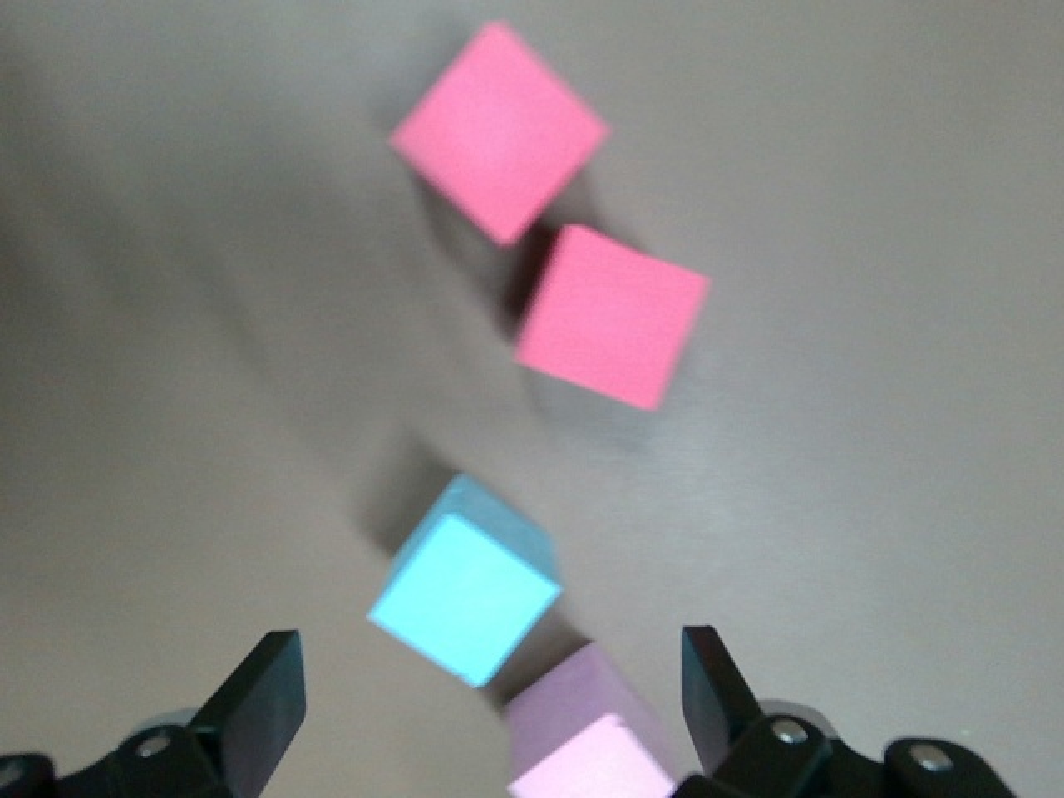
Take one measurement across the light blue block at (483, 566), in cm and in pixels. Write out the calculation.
Actual size ≈ 8.0 cm
Edges: (420, 653), (521, 515)
Apparent size = sqrt((521 - 420)^2 + (653 - 515)^2) = 171 px
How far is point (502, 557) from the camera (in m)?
0.27
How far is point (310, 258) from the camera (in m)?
0.30
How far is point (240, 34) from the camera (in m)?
0.28
